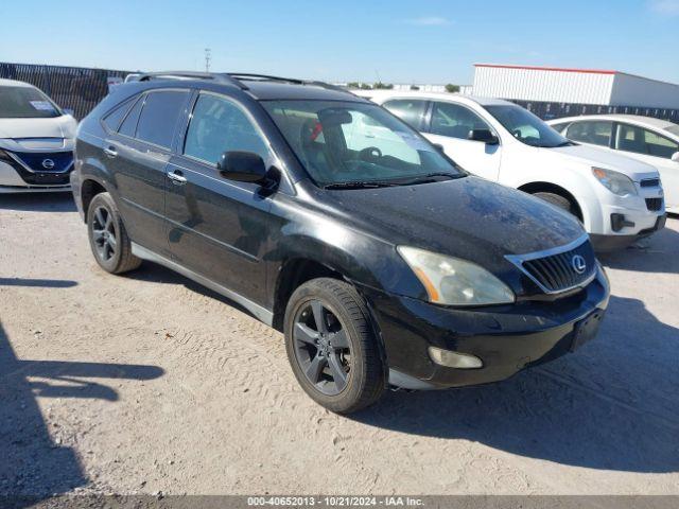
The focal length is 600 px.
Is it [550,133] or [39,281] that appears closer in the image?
[39,281]

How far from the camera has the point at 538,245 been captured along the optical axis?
3.20m

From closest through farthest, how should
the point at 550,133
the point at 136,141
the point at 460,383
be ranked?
the point at 460,383 < the point at 136,141 < the point at 550,133

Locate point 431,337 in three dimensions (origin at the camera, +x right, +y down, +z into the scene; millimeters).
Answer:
(436, 396, 2830)

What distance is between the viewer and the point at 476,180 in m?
4.26

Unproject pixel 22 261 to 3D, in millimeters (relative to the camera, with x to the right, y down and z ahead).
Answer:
(-3028, 66, 5691)

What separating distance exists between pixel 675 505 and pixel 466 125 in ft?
18.3

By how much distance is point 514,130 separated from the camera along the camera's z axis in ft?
24.1

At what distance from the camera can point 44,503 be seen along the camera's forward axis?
2539 millimetres

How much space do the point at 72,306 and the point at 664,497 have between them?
13.5ft

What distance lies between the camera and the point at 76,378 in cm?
356

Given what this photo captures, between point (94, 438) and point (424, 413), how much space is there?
5.81 ft

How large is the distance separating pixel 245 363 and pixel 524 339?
1.82 metres

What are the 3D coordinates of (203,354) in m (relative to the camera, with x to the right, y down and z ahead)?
(-0.90, 0.66, 3.95)

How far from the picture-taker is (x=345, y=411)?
3248mm

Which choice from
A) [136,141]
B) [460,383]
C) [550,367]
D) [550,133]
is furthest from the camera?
[550,133]

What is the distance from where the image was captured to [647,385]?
385cm

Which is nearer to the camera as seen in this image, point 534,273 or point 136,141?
point 534,273

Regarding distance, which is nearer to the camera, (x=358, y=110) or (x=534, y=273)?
(x=534, y=273)

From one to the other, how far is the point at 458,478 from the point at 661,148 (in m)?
7.98

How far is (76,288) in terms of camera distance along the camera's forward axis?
16.5ft

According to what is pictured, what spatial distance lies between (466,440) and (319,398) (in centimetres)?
83

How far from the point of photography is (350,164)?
3881 millimetres
